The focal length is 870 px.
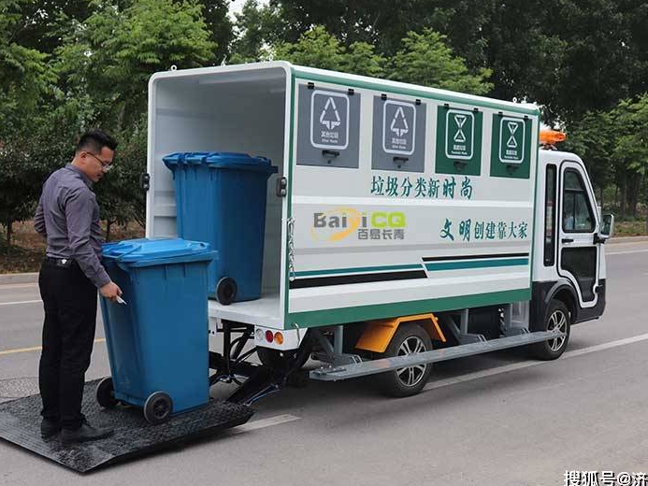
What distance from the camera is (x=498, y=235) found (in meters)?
8.04

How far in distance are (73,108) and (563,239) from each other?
14244mm

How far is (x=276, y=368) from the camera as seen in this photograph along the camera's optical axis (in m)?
6.78

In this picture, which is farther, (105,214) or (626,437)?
(105,214)

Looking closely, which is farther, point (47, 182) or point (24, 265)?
point (24, 265)

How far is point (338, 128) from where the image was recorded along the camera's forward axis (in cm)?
644

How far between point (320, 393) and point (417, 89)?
2.70m

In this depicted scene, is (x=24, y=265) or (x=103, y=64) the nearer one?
(x=24, y=265)

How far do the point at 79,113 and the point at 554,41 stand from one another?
2392 cm

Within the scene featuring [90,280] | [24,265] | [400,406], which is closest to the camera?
[90,280]

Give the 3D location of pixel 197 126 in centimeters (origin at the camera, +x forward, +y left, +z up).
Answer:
(755, 110, 101)

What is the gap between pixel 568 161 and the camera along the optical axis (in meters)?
8.91

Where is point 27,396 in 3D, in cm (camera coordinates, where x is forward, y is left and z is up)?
(668, 228, -119)

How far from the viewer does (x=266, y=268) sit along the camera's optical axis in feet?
26.2

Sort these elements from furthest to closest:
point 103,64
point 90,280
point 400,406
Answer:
point 103,64, point 400,406, point 90,280

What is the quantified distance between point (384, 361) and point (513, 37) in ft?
110

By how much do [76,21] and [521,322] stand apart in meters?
17.7

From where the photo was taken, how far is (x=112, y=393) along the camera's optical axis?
633 centimetres

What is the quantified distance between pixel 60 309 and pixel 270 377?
1.89 m

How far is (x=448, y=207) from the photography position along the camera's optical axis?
7.48 m

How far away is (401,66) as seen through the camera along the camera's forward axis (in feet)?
82.3

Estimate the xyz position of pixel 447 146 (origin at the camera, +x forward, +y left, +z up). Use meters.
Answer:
(7.41, -1.06, 0.83)

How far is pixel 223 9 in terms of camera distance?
34.4 m
